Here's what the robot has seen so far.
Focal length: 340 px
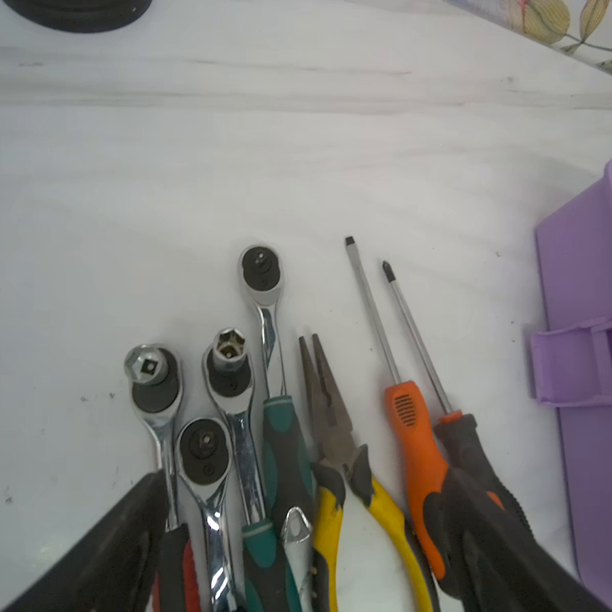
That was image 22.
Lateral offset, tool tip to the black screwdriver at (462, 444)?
right: 0.091 m
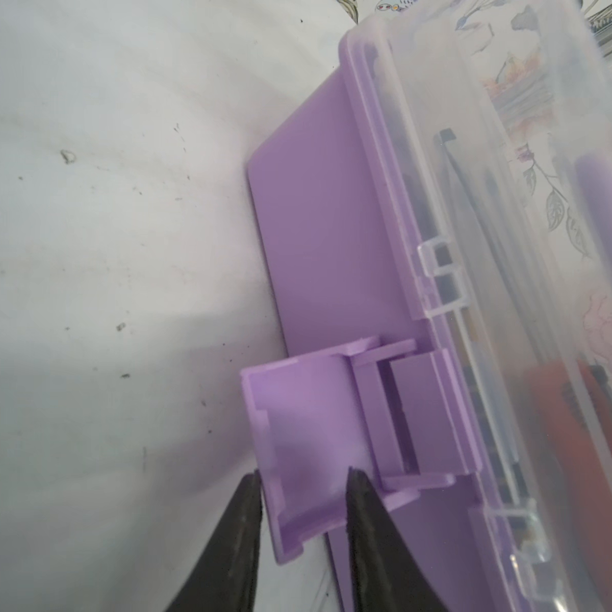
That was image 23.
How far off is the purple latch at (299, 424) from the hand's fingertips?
0.018 m
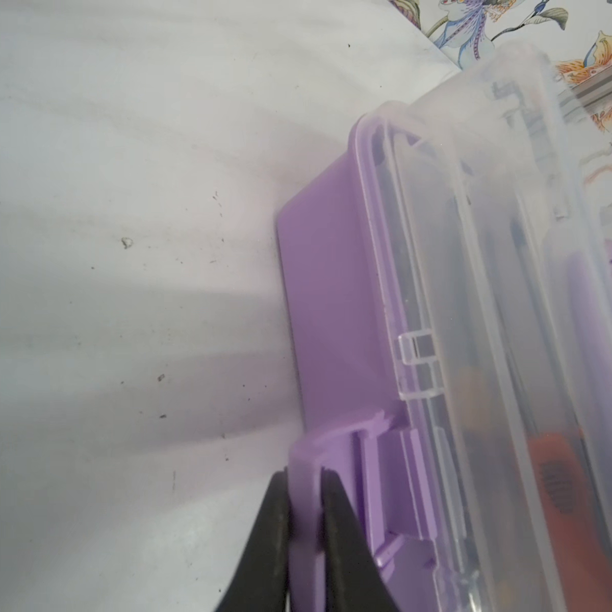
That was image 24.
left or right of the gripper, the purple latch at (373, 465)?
right
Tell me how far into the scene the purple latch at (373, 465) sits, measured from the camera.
0.114 m
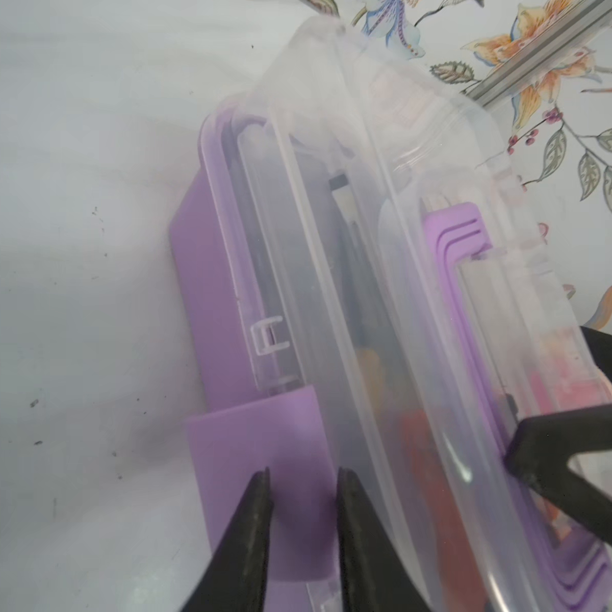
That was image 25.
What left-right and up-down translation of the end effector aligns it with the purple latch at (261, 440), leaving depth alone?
left: 0.011 m; up: 0.016 m
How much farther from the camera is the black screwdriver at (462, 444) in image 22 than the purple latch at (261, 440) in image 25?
0.106 m
